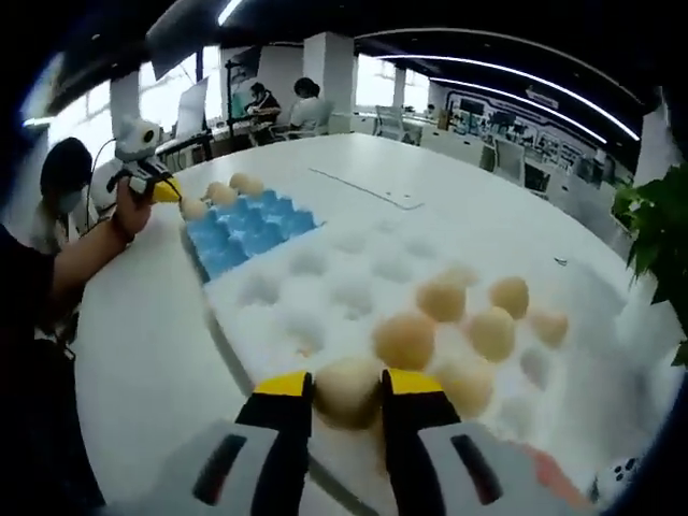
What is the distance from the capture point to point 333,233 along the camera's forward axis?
23.6cm

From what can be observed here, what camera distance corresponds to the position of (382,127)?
2.62 m

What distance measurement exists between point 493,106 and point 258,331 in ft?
21.71

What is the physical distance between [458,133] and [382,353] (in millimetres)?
2798

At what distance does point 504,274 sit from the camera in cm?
24.3

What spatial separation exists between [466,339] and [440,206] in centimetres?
30.0

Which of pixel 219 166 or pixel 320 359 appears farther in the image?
pixel 219 166

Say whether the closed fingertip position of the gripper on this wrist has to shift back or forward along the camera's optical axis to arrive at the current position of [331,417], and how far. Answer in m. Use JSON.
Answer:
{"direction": "back", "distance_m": 0.026}

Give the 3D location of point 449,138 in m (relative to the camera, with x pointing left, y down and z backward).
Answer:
(-1.145, -1.442, -2.046)

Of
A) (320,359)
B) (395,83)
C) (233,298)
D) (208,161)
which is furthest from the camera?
(395,83)

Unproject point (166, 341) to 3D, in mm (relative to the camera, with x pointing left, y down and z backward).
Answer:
(171, 70, -155)

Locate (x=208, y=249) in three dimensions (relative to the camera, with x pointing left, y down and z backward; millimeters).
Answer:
(155, -19, -219)

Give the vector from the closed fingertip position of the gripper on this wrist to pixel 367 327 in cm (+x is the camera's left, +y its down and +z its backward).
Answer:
(-0.2, -1.4, -2.4)

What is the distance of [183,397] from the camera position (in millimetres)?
121

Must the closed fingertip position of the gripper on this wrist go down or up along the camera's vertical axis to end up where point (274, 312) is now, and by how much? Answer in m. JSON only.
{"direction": "up", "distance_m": 0.022}

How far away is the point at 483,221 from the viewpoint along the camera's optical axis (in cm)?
35.0

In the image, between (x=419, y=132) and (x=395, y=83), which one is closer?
(x=419, y=132)

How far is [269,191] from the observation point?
12.64 inches

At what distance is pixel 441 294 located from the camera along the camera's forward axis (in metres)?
0.16

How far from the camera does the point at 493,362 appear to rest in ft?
0.41

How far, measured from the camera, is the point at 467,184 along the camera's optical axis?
51.0 cm

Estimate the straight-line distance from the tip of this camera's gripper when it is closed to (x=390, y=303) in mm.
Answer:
54

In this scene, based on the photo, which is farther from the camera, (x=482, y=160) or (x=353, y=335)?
(x=482, y=160)

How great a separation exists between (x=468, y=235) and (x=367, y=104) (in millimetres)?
5423

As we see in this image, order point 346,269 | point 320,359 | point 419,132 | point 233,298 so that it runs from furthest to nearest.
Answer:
point 419,132, point 346,269, point 233,298, point 320,359

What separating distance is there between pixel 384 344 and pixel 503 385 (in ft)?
0.30

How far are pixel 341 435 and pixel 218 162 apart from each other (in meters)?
0.83
